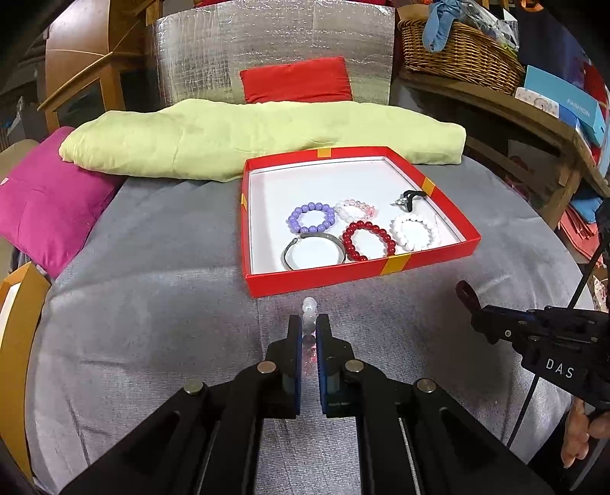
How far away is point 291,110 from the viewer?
407mm

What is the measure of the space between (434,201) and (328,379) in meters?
0.315

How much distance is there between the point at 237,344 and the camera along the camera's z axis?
0.178m

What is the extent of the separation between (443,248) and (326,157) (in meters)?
0.270

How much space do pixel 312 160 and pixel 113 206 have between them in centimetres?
39.6

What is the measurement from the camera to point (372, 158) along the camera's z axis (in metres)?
0.401

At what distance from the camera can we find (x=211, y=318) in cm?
19.4

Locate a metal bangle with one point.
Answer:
(313, 251)

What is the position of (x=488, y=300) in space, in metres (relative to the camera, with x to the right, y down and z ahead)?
(0.199, 0.042, 0.192)

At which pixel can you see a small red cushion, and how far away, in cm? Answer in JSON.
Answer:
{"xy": [297, 80], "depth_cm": 68.3}

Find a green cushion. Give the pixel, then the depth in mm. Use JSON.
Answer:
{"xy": [263, 133], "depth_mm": 371}

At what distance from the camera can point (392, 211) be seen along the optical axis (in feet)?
0.952

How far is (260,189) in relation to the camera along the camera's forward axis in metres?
0.340

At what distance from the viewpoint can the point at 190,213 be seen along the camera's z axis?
12.38 inches

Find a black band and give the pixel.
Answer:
(411, 197)

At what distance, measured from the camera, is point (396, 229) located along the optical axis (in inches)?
10.10

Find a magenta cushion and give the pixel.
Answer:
[46, 206]

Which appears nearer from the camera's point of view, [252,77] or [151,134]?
[151,134]

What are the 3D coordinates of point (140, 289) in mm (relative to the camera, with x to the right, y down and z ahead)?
(-183, 31, 214)

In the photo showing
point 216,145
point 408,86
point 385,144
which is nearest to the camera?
point 216,145

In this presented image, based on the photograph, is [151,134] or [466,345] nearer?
[466,345]

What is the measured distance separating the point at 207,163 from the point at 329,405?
1.292ft

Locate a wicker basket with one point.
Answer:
(461,53)
